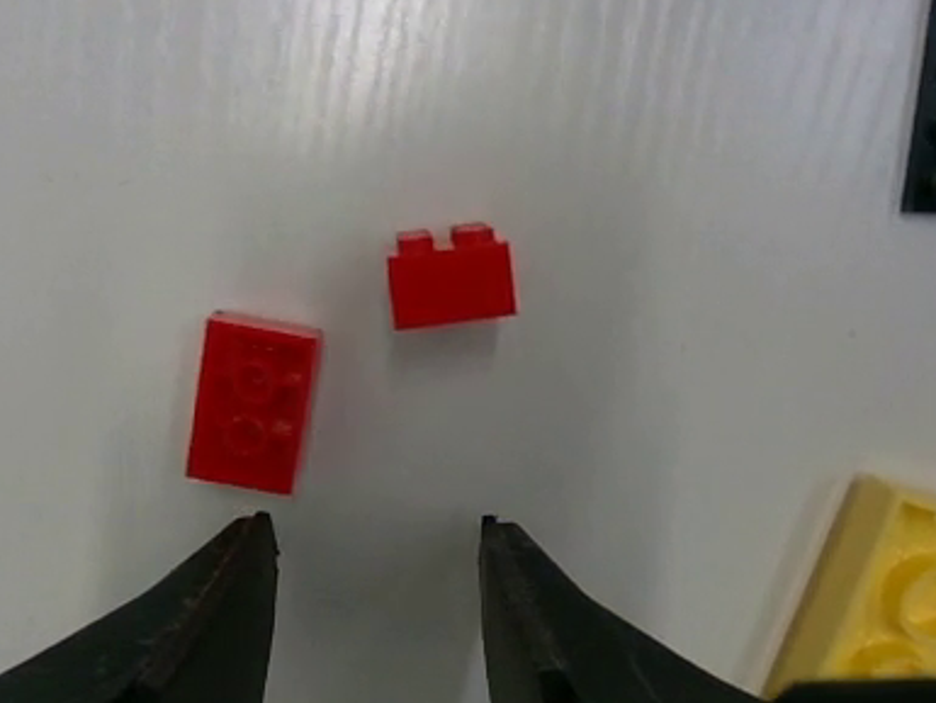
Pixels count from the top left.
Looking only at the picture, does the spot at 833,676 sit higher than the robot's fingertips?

no

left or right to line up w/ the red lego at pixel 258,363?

left

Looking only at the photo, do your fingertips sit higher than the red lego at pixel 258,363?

no

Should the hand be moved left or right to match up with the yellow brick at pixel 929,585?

right

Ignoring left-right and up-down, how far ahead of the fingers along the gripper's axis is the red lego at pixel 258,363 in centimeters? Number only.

1.3

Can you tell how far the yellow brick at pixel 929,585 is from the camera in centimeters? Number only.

14.6

